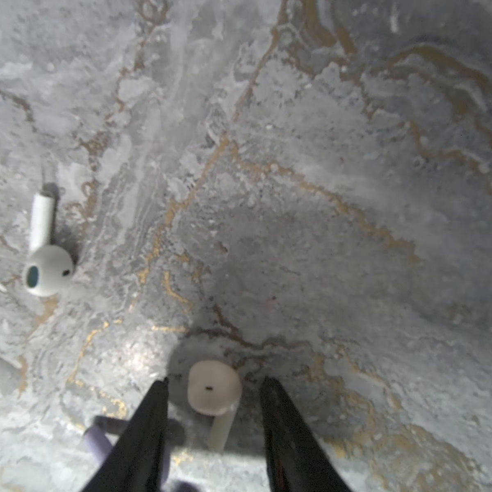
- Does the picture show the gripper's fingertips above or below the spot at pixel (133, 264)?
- In the picture, the gripper's fingertips are below the spot at pixel (133, 264).
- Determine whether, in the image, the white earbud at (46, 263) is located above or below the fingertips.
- The white earbud at (46, 263) appears above the fingertips in the image.
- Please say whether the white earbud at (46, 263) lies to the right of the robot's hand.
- no
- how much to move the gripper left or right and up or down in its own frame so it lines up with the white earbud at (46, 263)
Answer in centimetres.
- The gripper should go 5.2 cm to the left and 4.2 cm up.
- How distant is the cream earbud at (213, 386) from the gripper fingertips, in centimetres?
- I'd put it at 0.3 cm.
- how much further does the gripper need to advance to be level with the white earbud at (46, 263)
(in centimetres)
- 1.3 cm in the pointing direction.
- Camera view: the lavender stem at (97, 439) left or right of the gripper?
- The answer is left.
